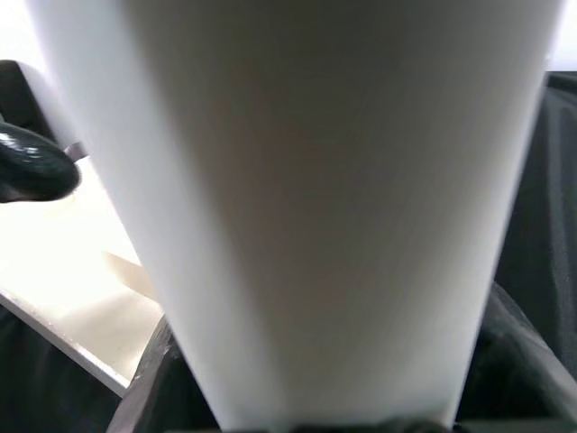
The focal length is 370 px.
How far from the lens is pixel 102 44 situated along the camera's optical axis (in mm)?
42

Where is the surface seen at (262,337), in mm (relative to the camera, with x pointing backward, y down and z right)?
(-55, 19, -4)

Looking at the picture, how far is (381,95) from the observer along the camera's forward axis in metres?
0.04

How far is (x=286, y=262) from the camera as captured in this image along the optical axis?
49 mm

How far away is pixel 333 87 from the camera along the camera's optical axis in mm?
40

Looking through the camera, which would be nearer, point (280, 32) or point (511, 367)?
point (280, 32)

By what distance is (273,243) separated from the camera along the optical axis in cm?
4.8

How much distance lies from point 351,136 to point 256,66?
1.3cm

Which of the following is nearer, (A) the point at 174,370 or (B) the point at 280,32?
(B) the point at 280,32

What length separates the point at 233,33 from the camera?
38 millimetres

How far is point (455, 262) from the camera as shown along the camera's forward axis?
0.172 feet

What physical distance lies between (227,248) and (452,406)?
1.85 inches

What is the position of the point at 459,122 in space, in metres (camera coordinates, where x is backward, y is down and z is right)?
(-0.043, -0.011, 0.020)

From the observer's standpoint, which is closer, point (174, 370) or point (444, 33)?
point (444, 33)

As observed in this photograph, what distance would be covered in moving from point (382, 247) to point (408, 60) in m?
0.02

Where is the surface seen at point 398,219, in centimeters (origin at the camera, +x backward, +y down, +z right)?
(-4.7, 0.1, 1.4)

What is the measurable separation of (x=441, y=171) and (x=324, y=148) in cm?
1.5

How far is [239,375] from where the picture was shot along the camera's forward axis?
0.06 metres

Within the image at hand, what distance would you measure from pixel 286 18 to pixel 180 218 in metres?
0.03

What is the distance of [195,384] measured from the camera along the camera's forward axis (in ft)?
0.21
